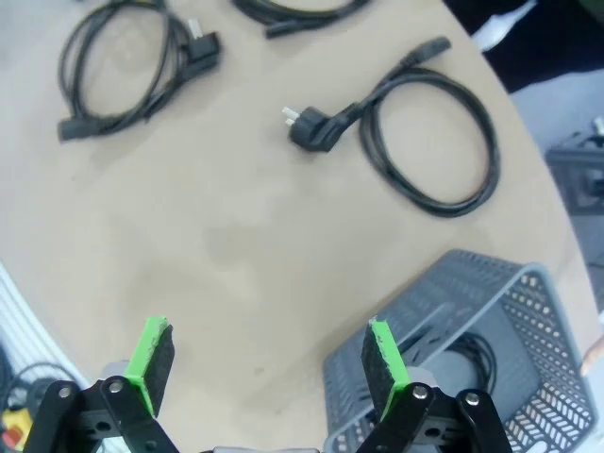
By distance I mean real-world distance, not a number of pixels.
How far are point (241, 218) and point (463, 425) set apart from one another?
0.27 meters

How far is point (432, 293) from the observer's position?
300mm

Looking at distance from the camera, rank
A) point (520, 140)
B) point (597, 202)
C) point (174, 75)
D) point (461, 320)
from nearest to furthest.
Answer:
point (461, 320) → point (174, 75) → point (520, 140) → point (597, 202)

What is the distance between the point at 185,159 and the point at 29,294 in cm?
27.3

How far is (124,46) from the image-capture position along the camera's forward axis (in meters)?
0.30

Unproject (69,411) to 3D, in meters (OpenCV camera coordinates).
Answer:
(-0.067, 0.051, 0.072)

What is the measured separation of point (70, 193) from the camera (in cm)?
31.7

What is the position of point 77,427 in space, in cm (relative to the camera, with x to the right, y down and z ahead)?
(-6.9, 5.9, 7.6)

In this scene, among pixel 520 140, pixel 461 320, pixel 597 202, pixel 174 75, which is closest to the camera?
pixel 461 320

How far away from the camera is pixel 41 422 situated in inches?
2.53

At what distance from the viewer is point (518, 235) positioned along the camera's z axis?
348mm

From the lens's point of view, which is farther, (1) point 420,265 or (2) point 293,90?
(1) point 420,265

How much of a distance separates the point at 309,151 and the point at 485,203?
0.657 ft

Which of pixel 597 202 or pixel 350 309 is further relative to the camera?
pixel 597 202

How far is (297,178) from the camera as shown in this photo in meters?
0.32

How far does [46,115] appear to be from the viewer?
1.011 ft

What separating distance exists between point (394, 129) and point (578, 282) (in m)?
0.34

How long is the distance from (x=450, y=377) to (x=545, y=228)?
218 millimetres

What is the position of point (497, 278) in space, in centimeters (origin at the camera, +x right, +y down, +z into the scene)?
(15.0, 3.6, 23.5)

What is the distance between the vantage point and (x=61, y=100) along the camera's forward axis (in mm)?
307

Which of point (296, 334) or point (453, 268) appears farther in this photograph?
point (296, 334)

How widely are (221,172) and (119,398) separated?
26.0 centimetres

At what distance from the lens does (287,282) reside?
33.2cm
